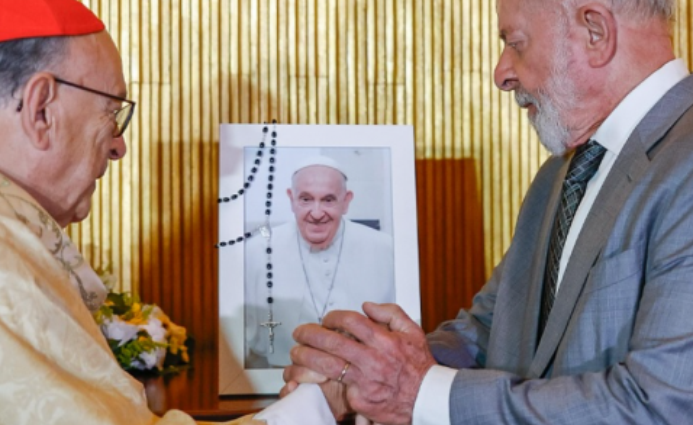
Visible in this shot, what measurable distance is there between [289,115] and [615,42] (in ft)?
4.19

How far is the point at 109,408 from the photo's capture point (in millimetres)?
1422

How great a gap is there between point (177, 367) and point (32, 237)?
1415 mm

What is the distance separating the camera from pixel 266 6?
3.14 m

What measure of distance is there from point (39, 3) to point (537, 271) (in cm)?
114

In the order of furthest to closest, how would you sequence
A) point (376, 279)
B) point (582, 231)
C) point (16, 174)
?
point (376, 279)
point (582, 231)
point (16, 174)

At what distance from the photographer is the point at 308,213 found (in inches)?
108

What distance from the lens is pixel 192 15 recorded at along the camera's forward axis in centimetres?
310

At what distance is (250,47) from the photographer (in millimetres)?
3139

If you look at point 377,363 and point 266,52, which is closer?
point 377,363

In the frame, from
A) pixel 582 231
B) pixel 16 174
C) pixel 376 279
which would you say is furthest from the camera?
pixel 376 279

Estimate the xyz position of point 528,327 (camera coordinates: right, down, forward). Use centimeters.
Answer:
(37, 23, 218)

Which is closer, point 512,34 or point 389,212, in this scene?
point 512,34

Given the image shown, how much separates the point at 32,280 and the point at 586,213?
3.81ft

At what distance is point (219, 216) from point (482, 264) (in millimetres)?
996

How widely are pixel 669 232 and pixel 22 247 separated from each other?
106 centimetres

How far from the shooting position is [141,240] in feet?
10.2

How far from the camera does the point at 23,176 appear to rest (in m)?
1.66

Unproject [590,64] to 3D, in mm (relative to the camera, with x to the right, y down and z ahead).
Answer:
(487, -295, 2126)

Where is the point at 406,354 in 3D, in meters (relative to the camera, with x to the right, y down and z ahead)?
(0.12, 0.27, 2.04)

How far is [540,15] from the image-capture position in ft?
7.18

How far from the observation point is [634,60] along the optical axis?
2.11 m

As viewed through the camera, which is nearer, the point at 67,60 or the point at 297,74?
the point at 67,60
